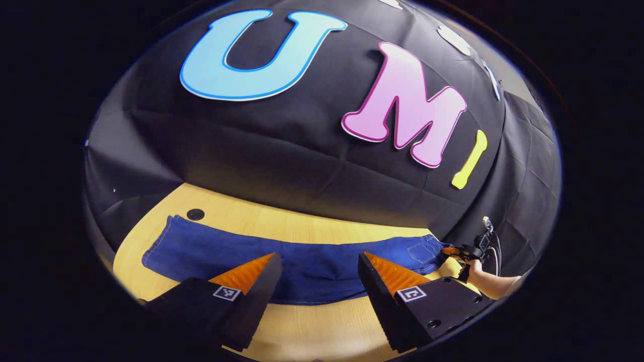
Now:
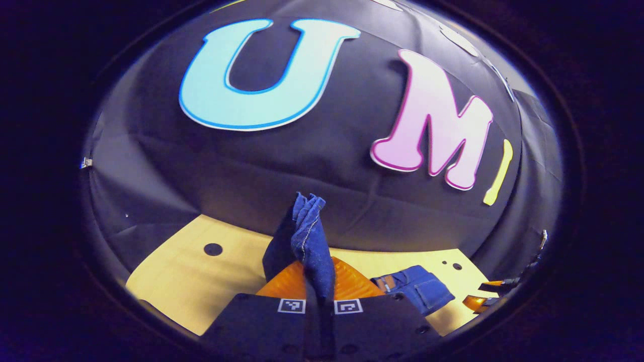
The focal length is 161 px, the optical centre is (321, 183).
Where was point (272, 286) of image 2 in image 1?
on the gripper
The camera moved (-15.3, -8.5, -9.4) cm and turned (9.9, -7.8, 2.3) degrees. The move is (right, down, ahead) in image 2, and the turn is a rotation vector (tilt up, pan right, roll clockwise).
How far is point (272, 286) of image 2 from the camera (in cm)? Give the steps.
Same point in image 1: it moves with the camera, so can't triangulate
Depth ≈ 8.1 cm
